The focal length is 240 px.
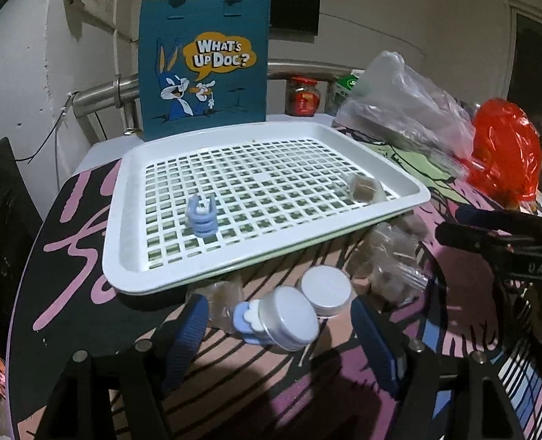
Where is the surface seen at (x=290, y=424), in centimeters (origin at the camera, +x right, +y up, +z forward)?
(0.9, -10.9, 9.3)

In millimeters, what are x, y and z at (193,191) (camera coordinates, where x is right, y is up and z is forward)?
(-82, 31, 242)

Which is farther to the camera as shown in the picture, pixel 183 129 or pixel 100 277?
pixel 183 129

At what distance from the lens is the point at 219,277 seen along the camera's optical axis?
0.151 m

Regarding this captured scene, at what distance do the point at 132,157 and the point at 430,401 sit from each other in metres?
0.345

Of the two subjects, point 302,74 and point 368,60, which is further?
point 368,60

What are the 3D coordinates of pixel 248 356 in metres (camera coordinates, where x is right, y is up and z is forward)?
(-0.014, -0.081, 0.127)

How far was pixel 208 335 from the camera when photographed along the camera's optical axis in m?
0.136

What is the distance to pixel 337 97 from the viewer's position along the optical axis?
0.557 m

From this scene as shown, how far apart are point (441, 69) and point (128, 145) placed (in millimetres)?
2712

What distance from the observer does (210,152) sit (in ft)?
1.060

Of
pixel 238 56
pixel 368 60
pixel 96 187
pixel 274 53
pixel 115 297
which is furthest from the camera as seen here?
pixel 368 60

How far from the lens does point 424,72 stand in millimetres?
1811

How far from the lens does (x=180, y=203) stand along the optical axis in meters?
0.224

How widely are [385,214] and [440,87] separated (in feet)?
8.529

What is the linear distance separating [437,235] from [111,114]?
909mm

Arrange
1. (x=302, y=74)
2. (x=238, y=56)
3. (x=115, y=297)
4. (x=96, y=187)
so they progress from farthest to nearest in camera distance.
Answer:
(x=302, y=74)
(x=238, y=56)
(x=96, y=187)
(x=115, y=297)

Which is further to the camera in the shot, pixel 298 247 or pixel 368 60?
pixel 368 60

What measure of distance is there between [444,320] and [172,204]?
0.265 m

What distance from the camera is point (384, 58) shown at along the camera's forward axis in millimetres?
356

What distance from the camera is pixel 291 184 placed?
26.0 centimetres

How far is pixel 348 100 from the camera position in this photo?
484 millimetres

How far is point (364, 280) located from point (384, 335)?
102 mm
